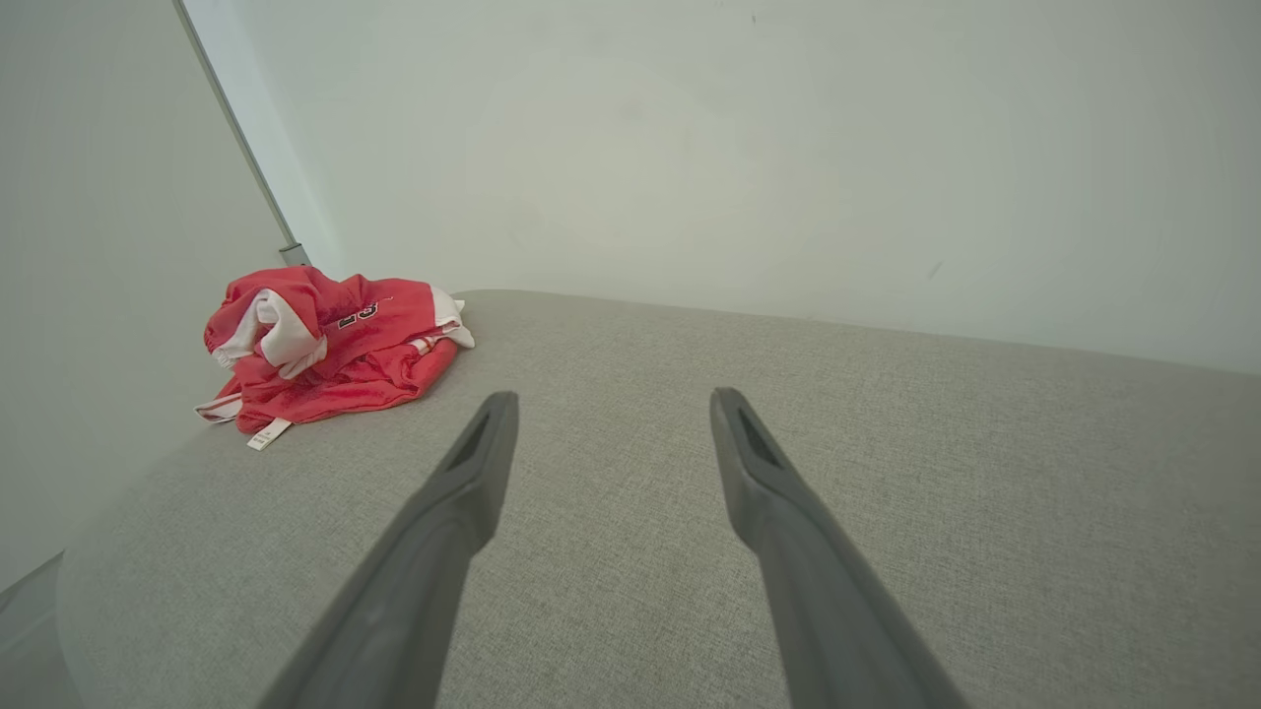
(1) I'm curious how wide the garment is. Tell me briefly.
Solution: About 0.229 m, judging by the image.
